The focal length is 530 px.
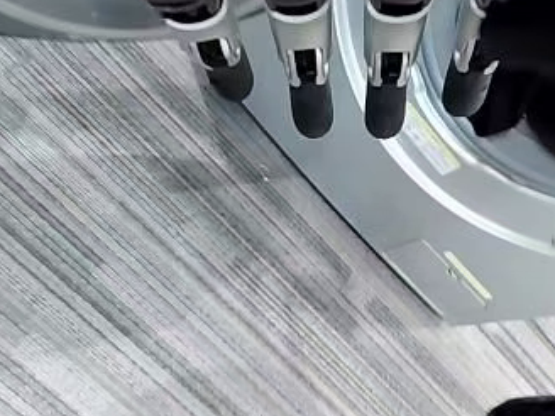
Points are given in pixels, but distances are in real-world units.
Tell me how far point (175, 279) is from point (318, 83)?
20.14 inches

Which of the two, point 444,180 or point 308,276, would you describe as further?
point 308,276

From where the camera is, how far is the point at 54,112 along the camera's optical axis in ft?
2.103

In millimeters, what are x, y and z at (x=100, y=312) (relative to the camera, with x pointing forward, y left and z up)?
(604, 183, -111)

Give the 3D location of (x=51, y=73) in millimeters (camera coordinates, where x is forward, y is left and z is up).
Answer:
(650, 247, 151)

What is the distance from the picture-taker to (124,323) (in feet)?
1.998

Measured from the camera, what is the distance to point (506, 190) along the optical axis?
529 mm

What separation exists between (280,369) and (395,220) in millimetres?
233

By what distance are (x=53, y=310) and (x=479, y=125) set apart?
1.547ft

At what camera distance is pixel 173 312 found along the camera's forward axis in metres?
0.631

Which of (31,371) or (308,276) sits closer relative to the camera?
(31,371)

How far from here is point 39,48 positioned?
65.2cm

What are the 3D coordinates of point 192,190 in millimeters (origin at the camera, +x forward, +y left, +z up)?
(676, 101, 22)

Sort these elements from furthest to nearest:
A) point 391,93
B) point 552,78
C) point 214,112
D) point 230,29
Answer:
point 214,112 → point 391,93 → point 230,29 → point 552,78

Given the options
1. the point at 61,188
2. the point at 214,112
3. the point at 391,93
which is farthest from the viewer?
the point at 214,112

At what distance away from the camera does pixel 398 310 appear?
2.443 feet

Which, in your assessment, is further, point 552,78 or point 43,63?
point 43,63

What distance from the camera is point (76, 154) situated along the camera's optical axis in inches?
25.07

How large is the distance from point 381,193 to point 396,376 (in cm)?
26.6

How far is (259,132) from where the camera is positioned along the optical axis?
2.401 feet

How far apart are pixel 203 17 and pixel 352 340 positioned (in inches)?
25.06

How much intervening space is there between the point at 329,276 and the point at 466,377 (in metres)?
0.270

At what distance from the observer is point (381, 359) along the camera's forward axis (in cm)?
71.5
